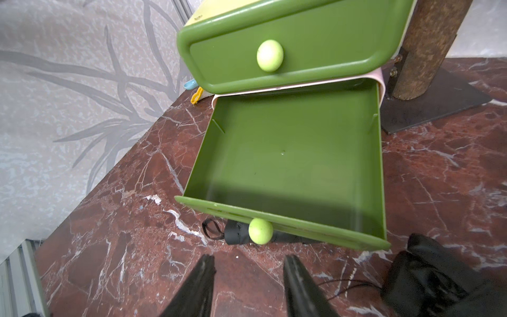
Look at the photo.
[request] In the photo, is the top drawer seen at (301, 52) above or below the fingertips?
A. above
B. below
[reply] A. above
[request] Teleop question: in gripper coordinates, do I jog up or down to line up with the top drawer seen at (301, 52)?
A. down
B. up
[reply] B. up
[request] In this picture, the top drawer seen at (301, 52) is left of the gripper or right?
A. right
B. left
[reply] A. right
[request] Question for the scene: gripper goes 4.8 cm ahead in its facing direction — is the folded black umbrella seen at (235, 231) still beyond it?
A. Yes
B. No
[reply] A. Yes
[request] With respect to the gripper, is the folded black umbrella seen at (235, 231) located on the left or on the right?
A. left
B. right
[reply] A. left
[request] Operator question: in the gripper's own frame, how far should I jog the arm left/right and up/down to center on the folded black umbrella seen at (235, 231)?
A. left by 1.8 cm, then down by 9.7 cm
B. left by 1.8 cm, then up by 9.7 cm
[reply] A. left by 1.8 cm, then down by 9.7 cm
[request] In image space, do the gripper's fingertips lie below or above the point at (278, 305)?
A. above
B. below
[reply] A. above
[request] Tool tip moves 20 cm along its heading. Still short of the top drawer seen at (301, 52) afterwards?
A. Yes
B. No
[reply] B. No
